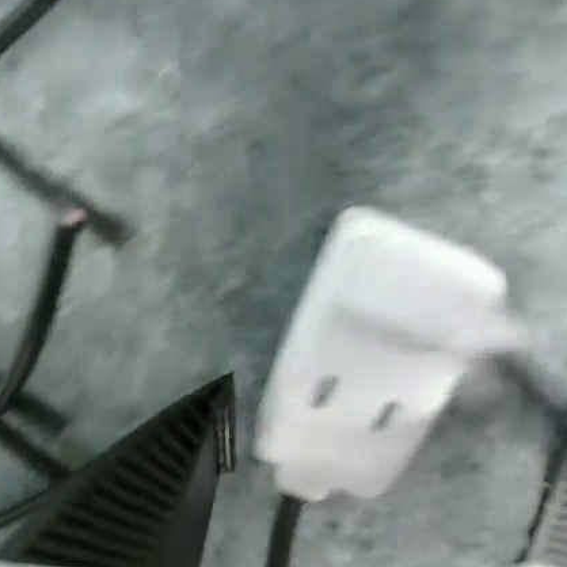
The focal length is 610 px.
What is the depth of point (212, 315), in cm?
12.7
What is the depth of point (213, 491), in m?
0.121
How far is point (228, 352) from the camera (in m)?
0.129
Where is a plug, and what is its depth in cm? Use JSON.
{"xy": [398, 308], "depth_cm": 10.8}
